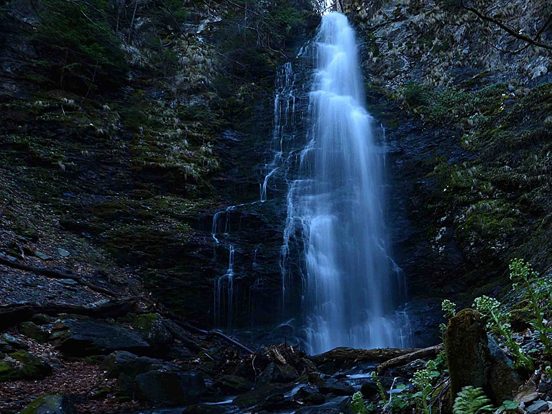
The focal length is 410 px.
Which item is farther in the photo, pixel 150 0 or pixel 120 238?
pixel 150 0

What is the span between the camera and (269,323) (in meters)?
14.6

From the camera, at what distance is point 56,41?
19.6m

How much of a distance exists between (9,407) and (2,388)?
1.95 ft

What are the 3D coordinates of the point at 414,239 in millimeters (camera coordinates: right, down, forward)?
(5376, 1273, 15317)

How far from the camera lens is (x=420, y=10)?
23251mm

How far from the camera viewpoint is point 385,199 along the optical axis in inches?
678

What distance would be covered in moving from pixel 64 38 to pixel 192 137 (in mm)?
6792

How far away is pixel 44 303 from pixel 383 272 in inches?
433

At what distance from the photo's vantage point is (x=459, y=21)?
20.8 metres

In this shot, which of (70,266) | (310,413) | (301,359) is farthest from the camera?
(70,266)

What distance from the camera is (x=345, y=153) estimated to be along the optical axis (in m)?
19.8

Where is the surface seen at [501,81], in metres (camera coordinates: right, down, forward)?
(9.92, -5.47, 17.50)

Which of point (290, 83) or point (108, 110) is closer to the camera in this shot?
point (108, 110)

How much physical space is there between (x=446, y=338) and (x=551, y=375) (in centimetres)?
61

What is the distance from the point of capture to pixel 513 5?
1885 cm

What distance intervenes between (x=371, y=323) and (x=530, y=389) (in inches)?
485

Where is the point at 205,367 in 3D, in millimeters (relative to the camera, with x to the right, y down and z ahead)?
(-1770, 4090, 10308)

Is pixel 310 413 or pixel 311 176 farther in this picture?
pixel 311 176

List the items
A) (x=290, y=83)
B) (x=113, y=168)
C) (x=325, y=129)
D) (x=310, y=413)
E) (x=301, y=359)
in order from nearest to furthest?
(x=310, y=413) → (x=301, y=359) → (x=113, y=168) → (x=325, y=129) → (x=290, y=83)

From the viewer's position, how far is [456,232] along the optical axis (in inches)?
546

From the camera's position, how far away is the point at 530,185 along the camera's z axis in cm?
1305

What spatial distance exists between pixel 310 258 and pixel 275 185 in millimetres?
4391
